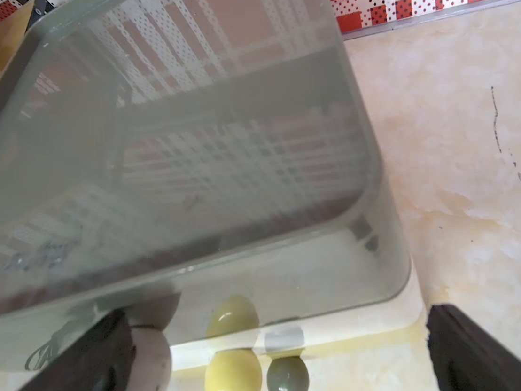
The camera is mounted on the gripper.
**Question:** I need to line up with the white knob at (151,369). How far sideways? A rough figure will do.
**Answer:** It comes to 39 mm to the left.

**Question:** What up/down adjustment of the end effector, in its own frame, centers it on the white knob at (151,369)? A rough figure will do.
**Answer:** Nudge it 9 mm down.

